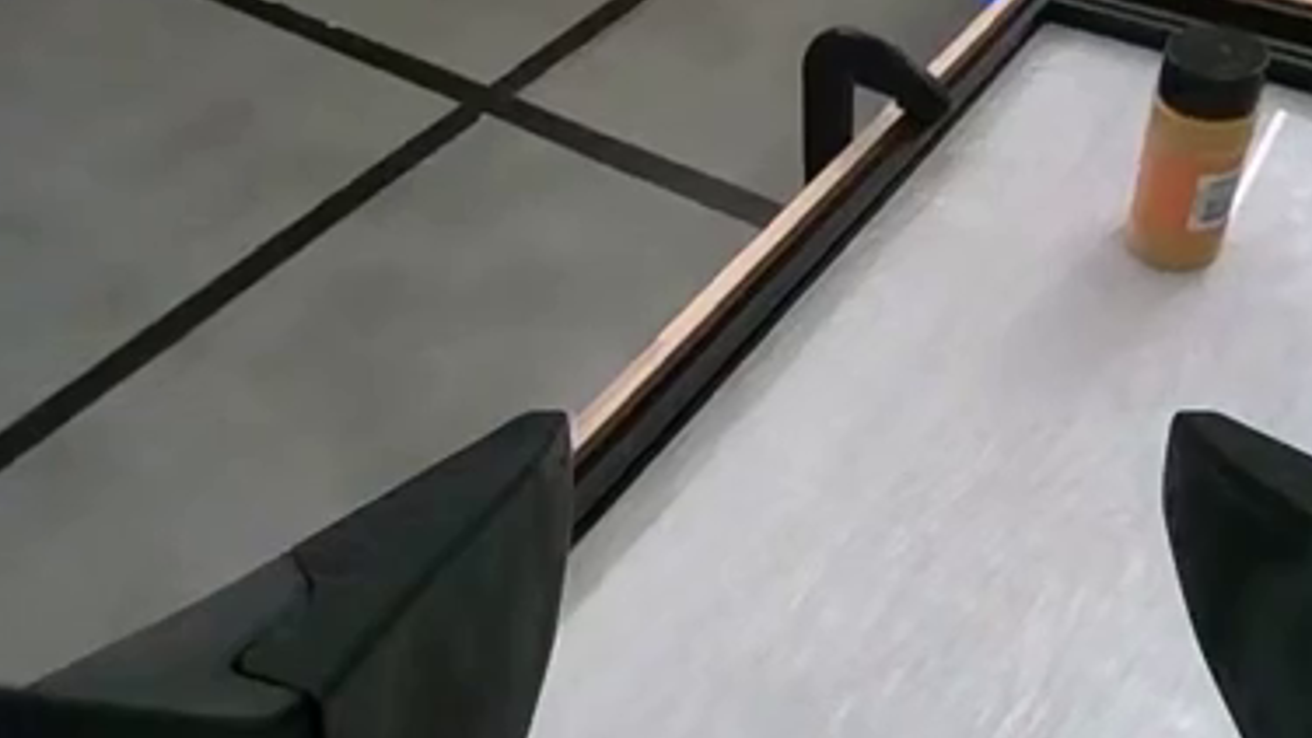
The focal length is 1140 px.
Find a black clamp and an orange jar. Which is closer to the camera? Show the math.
Black clamp: at (844, 78), depth ~ 66.8 cm
Orange jar: at (1187, 152), depth ~ 51.4 cm
Depths: 51.4 < 66.8
Closer: orange jar
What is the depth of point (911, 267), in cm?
57.1
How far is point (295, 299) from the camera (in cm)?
189.5
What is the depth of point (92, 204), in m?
2.12
